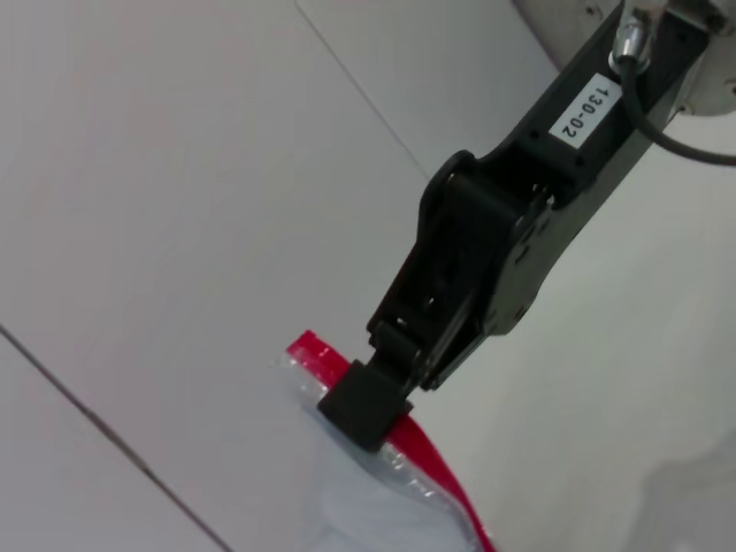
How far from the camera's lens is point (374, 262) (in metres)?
0.546

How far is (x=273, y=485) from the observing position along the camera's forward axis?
1.400ft

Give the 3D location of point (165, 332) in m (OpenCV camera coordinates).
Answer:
(-0.114, 0.032, 0.412)

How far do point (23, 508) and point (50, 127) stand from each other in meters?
0.209

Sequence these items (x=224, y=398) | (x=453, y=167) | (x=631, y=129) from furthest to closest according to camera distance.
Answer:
1. (x=224, y=398)
2. (x=631, y=129)
3. (x=453, y=167)

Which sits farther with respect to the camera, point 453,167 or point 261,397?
point 261,397

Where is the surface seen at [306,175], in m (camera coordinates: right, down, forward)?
(-0.040, -0.078, 0.527)

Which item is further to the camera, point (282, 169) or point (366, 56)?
point (366, 56)

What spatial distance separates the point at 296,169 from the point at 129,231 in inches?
5.80

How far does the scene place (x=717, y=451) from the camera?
1.046ft

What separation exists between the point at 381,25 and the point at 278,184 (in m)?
0.232

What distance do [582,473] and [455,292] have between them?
0.222 metres

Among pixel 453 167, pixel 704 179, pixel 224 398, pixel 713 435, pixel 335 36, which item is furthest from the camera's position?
pixel 335 36

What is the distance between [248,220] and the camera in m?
0.478

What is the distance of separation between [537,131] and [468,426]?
297 mm

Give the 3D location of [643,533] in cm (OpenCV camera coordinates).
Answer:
(12.4, 11.2, 31.1)

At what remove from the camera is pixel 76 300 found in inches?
15.13

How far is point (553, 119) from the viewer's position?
0.188 metres

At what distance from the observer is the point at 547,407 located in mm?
415

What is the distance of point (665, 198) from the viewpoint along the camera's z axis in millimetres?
508

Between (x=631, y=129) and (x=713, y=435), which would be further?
(x=713, y=435)

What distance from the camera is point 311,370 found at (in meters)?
0.206

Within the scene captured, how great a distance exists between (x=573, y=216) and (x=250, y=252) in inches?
11.96
